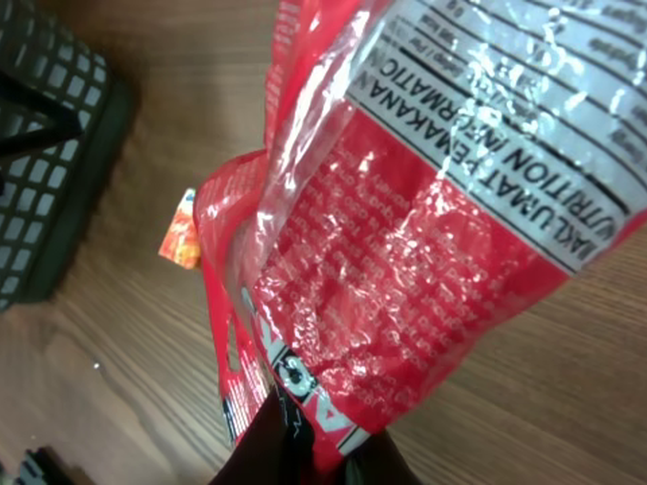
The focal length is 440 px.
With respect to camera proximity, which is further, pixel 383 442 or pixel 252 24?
pixel 252 24

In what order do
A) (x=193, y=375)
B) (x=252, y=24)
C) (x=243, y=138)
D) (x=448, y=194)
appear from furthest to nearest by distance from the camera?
1. (x=252, y=24)
2. (x=243, y=138)
3. (x=193, y=375)
4. (x=448, y=194)

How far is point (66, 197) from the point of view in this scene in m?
0.529

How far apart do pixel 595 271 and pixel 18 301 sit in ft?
1.981

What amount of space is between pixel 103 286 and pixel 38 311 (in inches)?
5.27

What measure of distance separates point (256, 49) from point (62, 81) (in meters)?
0.222

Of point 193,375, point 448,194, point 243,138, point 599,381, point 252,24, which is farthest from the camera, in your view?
point 252,24

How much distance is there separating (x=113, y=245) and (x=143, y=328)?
0.118 m

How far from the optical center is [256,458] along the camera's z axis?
0.201 feet

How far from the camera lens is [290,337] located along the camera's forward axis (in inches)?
2.79

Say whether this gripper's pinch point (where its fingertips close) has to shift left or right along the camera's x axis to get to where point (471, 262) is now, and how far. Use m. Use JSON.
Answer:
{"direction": "right", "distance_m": 0.022}

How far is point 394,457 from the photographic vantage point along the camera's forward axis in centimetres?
6.1

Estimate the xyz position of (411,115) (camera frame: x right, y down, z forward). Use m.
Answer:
(0.014, -0.019, 0.067)

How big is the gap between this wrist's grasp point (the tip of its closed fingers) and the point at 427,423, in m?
0.235

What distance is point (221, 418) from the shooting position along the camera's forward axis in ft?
1.258

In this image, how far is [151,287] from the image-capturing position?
1.525 feet

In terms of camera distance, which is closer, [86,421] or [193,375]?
[193,375]

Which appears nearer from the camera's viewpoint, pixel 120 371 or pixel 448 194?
pixel 448 194

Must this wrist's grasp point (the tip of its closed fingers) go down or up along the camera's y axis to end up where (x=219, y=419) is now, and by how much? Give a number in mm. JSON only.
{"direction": "down", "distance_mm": 122}

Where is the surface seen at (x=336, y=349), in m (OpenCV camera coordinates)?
(0.002, 0.017, 0.068)

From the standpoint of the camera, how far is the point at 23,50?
0.437 meters

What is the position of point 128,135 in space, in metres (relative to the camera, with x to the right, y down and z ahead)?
(-0.247, -0.136, 0.548)

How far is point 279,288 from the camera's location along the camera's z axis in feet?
0.239

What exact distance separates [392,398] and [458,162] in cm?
3.6

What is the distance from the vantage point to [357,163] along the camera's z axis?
0.070 metres

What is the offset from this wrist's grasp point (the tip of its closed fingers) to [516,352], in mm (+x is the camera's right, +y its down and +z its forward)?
(126, 36, 188)

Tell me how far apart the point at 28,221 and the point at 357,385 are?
1.830 feet
